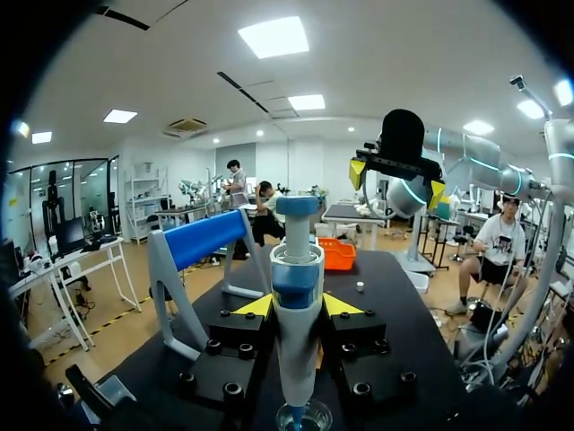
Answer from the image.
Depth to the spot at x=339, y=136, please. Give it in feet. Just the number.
16.4
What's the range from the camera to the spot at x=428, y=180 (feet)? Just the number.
0.7
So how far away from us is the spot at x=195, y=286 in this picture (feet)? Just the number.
6.3
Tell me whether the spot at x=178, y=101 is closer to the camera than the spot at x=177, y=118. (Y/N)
Y
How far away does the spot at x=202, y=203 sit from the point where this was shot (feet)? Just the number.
10.5
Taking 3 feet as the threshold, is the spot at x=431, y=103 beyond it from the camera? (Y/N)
Y
